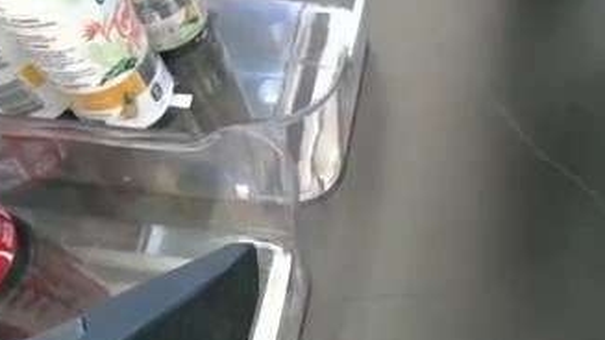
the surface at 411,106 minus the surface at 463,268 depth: 2.1 inches.
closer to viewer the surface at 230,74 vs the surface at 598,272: The surface at 598,272.
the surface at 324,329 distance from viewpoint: 12.6 inches.
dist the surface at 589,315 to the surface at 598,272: 1.0 inches.
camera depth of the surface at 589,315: 11.8 inches.
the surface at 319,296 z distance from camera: 13.0 inches.
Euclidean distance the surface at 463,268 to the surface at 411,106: 4.4 inches.
